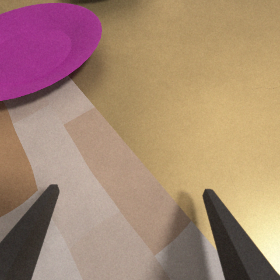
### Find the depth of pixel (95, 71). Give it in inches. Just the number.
7.3

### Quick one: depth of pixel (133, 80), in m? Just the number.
0.177

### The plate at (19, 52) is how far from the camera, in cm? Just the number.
20.3

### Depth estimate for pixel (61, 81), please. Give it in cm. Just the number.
17.9

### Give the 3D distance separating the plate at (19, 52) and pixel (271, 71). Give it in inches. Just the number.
10.5

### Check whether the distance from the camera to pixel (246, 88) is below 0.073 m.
No.

